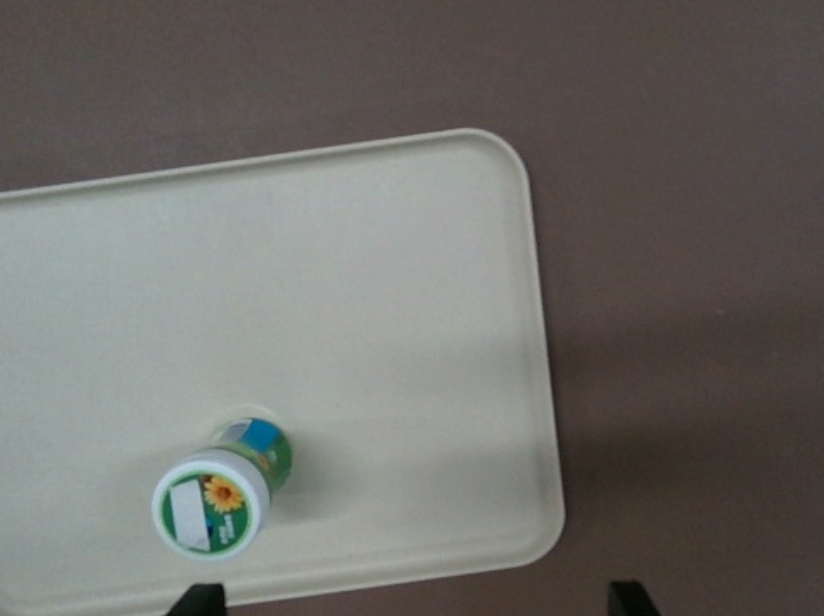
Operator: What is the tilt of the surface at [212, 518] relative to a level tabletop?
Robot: 7 degrees
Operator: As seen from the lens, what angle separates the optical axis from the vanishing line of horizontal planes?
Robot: 83 degrees
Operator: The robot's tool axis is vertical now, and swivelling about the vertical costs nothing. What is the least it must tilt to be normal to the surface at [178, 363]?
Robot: 0 degrees
